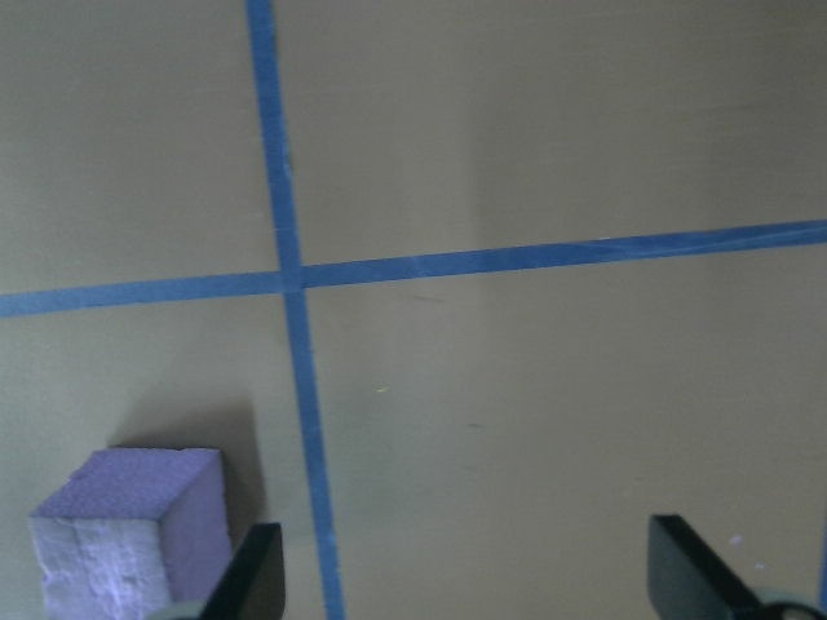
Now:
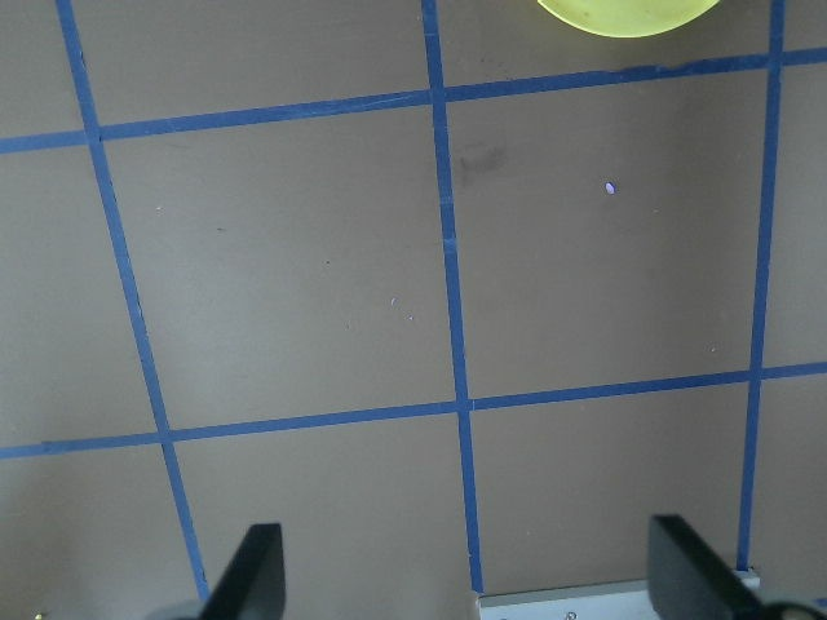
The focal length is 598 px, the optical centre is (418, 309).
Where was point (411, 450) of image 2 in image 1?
out of view
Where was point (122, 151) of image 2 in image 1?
[333, 304]
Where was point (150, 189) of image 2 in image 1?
[372, 362]
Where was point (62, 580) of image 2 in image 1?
out of view
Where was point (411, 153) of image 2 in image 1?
out of view
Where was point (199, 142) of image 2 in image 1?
[461, 294]
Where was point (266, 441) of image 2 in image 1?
out of view
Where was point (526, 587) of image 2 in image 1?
out of view
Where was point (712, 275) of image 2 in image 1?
out of view
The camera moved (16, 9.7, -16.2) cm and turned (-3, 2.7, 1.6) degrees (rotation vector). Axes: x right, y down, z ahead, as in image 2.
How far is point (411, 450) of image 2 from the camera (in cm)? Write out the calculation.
Same point in image 1: out of view, so can't triangulate
Estimated depth ≈ 49.6 cm
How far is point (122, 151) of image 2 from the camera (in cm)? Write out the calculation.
Same point in image 1: (333, 304)
Lens distortion: small
With the camera's turn undone = (333, 304) rotated by (3, -2.7, -1.6) degrees = (303, 275)
Shift in x = 303 - 122 = 181 px
Pixels from centre = 303 - 418 = -115 px
Depth = (focal length · move right - pixels from centre · move ahead) / shift = (598 · 16 - (-115) · (-16.2)) / 181 = (9568 - 1863) / 181 = 7705 / 181 = 42.6 cm
